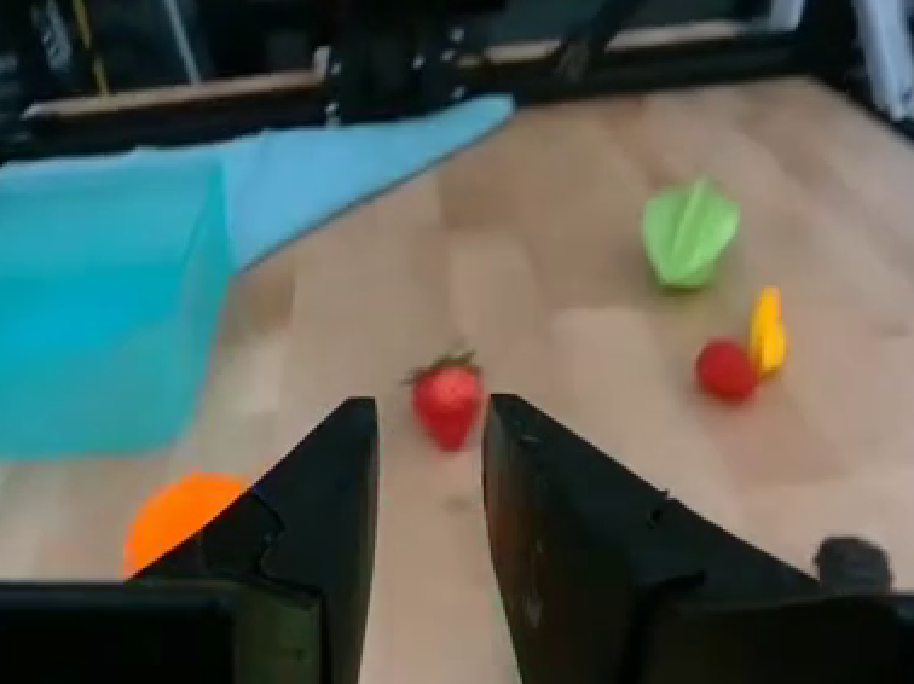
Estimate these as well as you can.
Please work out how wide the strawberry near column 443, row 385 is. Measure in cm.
3.1
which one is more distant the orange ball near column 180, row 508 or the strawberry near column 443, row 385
strawberry
